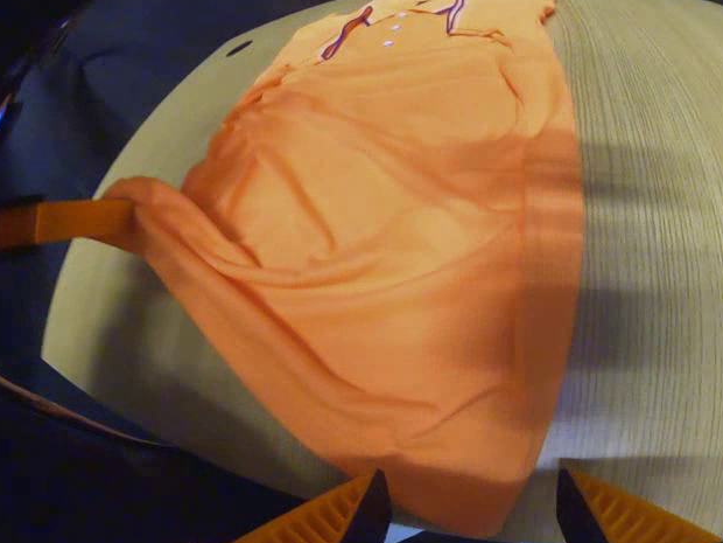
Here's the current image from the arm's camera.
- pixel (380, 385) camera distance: 154 mm
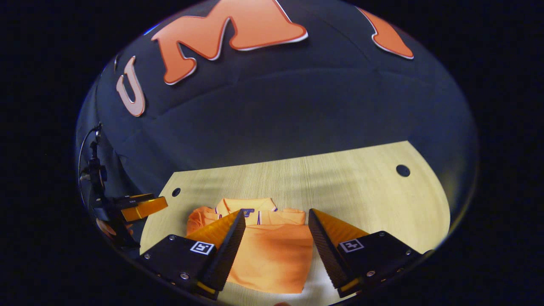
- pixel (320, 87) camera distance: 244 mm
